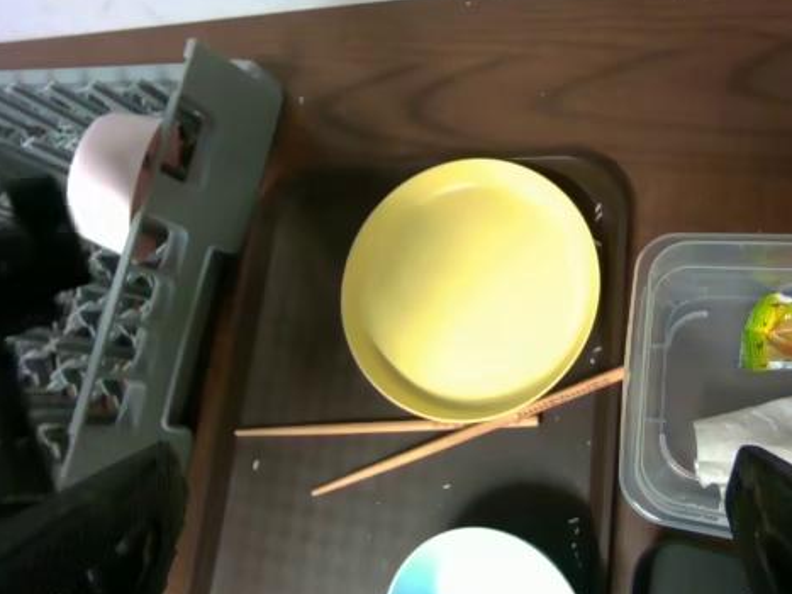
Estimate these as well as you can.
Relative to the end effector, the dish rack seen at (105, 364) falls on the left.
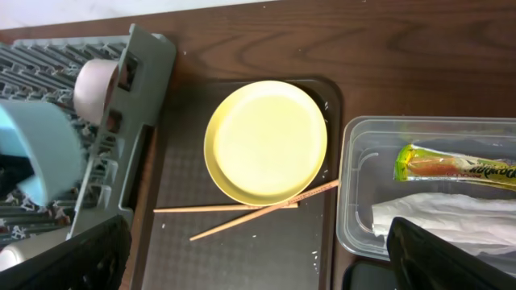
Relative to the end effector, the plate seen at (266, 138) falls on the right.
